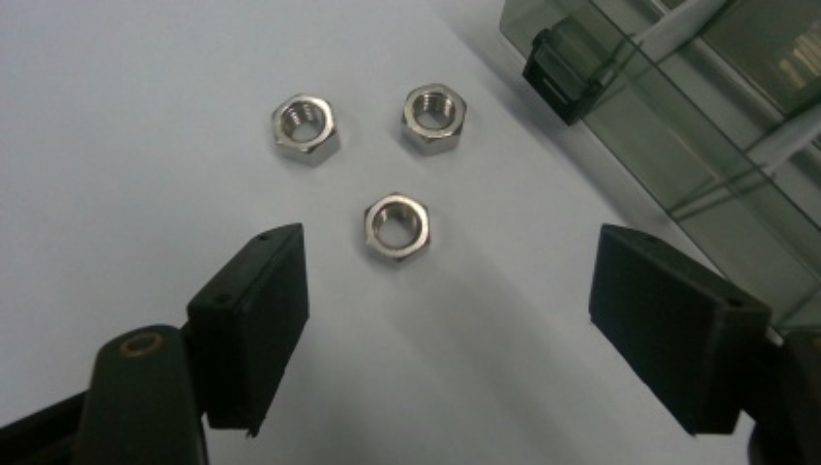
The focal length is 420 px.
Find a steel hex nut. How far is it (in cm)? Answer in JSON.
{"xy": [394, 208], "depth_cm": 13.9}
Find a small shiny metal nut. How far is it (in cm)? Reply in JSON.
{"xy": [306, 136], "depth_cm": 15.3}
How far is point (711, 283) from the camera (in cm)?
6.9
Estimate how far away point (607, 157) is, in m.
0.154
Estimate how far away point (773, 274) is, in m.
0.124
